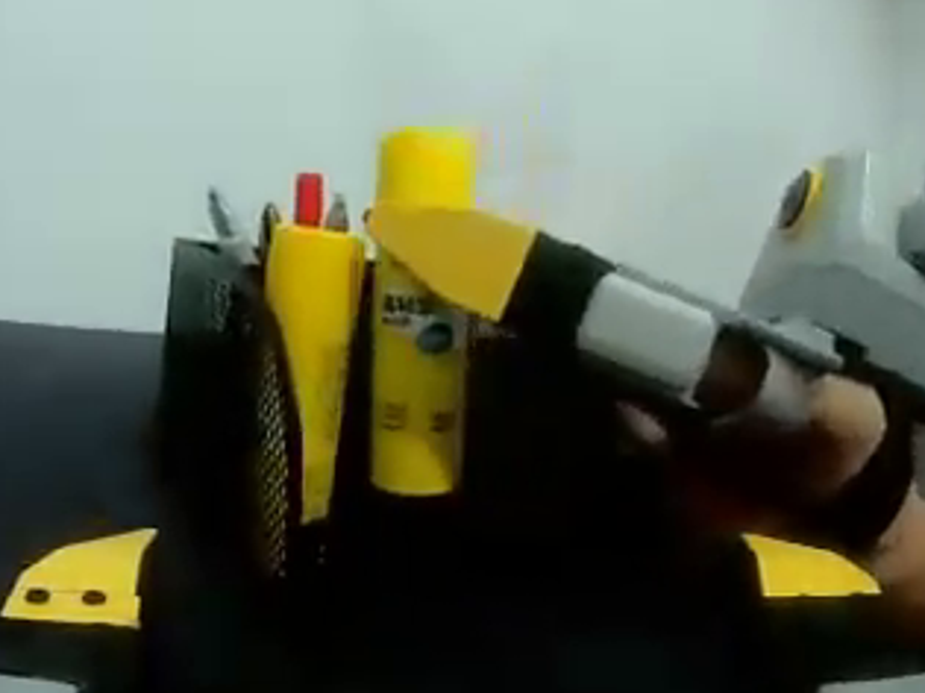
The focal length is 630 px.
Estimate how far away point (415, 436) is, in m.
0.183
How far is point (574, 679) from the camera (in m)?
0.145
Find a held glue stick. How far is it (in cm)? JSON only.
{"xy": [424, 312], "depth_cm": 18.3}
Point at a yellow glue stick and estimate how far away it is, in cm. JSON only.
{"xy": [315, 356], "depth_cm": 18.1}
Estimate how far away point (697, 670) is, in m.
0.148
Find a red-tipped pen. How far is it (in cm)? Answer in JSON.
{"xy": [309, 201], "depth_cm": 19.7}
